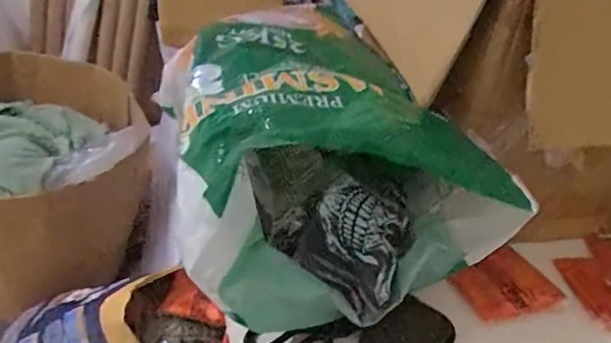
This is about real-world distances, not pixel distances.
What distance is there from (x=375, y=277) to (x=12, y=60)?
1499mm

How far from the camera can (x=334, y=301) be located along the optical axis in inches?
20.58

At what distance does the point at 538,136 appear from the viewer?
23.21 inches

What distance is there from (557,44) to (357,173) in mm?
264

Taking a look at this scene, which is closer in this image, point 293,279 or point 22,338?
point 293,279

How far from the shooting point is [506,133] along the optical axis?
585 mm

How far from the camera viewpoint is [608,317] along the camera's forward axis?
0.618 m

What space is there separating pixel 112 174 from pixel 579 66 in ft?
3.424

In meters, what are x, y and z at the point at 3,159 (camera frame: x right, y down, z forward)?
(-0.738, -0.028, 1.249)

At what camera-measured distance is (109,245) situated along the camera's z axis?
144.3 cm

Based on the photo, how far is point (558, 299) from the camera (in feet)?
2.022

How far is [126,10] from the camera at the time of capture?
6.543 ft

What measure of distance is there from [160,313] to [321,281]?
507mm

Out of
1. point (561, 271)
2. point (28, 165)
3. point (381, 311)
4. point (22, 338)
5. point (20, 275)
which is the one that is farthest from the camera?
point (20, 275)

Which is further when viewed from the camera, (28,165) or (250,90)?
(28,165)

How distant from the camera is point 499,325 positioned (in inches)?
24.19

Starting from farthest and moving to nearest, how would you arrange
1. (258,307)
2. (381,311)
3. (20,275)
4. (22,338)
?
(20,275)
(22,338)
(381,311)
(258,307)

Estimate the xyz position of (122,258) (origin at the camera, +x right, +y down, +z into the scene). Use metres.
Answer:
(-0.536, 0.258, 1.484)

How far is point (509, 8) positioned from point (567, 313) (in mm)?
380

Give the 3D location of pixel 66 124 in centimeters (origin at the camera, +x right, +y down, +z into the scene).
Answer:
(-70.5, -13.9, 150.0)

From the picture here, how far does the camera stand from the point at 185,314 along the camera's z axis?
0.921m

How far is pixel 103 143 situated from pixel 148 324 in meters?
0.605
